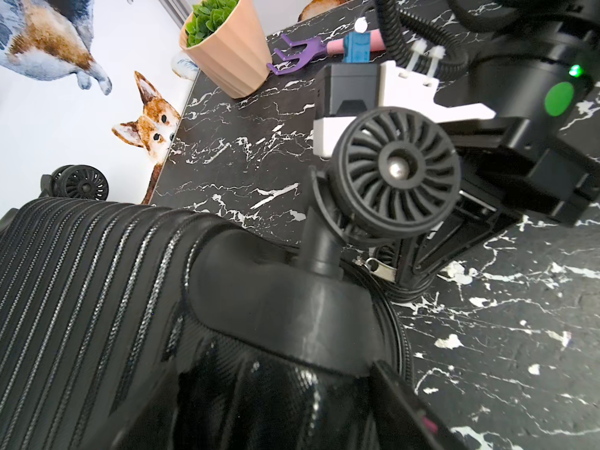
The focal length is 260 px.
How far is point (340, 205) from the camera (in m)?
0.10
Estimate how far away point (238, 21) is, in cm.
39.3
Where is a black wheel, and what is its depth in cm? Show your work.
Pixel: (393, 169)
Edges: (339, 139), (452, 209)
Size in pixels = sqrt((452 - 339)**2 + (209 - 139)**2) = 133 px
Physical size ~ 4.8 cm
Depth = focal length * physical size / size in pixels = 260 * 4.8 / 133 = 9.4 cm
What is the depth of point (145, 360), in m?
0.11
